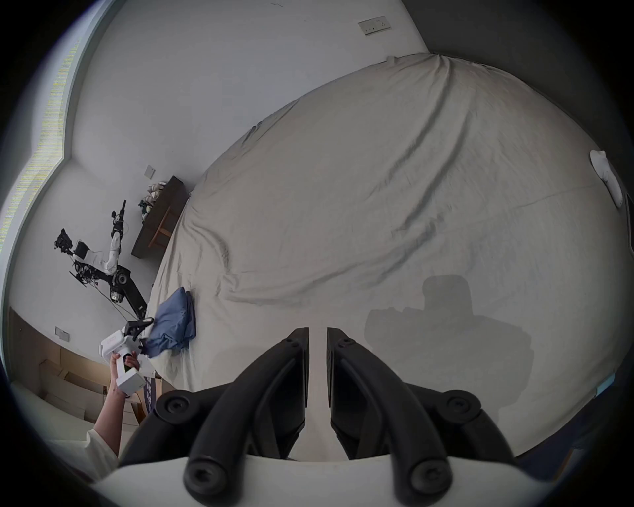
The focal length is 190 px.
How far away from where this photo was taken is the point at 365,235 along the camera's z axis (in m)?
0.253

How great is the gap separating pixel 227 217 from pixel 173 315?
0.344 metres

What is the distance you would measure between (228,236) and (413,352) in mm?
490

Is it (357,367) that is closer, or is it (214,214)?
(357,367)

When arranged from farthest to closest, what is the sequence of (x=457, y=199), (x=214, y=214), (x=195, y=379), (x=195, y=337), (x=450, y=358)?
(x=214, y=214)
(x=195, y=337)
(x=195, y=379)
(x=457, y=199)
(x=450, y=358)

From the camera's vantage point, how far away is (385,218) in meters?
0.245

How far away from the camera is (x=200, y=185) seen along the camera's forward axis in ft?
3.887

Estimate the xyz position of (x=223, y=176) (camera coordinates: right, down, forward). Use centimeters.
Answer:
(-49.3, -40.8, 86.0)

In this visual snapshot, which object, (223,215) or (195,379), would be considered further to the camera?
(223,215)

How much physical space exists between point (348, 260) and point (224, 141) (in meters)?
1.493

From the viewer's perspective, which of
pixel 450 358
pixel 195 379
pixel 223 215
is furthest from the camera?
pixel 223 215

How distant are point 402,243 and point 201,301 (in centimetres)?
47.5

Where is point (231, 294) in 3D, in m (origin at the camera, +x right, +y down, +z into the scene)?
(-0.175, 0.085, 0.356)

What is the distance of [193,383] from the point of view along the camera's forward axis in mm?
309

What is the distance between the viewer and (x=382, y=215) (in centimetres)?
25.0

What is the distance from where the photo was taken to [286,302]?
274 millimetres

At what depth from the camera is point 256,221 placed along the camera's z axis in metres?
0.429

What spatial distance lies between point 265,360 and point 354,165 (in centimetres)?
35.1

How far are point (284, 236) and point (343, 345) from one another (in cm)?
28.2

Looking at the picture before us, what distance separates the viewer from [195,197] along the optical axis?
108.8 cm

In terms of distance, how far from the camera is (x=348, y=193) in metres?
0.306

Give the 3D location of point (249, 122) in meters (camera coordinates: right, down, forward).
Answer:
(-0.481, -0.936, 1.077)

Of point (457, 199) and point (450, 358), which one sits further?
point (457, 199)
